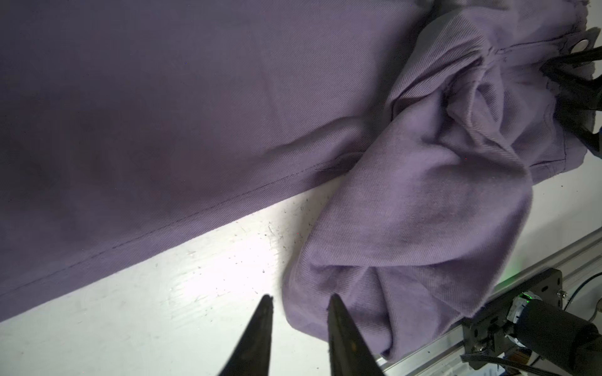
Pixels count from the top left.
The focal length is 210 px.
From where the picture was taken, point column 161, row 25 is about 0.151 metres away.
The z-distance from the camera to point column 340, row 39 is 0.187 metres.
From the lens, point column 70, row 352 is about 0.153 metres away.
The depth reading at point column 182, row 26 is 0.155 metres.
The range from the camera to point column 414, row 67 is 0.165 metres.
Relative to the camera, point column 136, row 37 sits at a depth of 0.147 metres.
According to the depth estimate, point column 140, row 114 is 0.152 metres from the camera.
